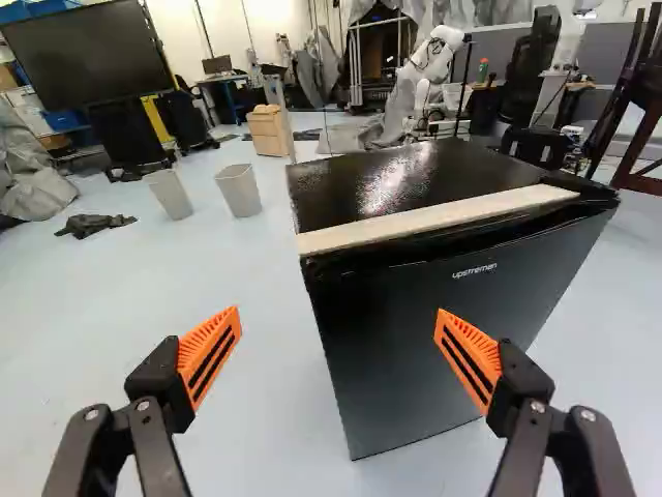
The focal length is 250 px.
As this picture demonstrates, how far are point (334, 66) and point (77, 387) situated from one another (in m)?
6.820

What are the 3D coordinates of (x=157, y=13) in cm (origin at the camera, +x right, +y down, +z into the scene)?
(-311.1, -413.5, 401.1)

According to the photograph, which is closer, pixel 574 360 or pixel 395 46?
pixel 574 360

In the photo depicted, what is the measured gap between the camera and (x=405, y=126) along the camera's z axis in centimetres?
235.8

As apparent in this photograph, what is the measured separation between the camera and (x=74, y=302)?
148.9 centimetres

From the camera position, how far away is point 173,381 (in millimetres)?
92

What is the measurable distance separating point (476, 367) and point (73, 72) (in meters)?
4.162

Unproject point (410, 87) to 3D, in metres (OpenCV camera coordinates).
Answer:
(0.660, -1.635, 2.359)

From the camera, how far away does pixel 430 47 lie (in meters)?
2.021

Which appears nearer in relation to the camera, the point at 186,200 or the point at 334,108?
the point at 186,200

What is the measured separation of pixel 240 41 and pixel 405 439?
22.423 ft

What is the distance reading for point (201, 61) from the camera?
471.9cm

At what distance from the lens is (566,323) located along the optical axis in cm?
108.7

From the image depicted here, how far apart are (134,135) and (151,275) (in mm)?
2700

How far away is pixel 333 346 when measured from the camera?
390mm

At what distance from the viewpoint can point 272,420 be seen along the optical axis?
2.911 ft

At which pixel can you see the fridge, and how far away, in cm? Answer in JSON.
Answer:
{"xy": [403, 352], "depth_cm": 44.7}

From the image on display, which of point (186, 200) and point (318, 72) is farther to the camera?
point (318, 72)
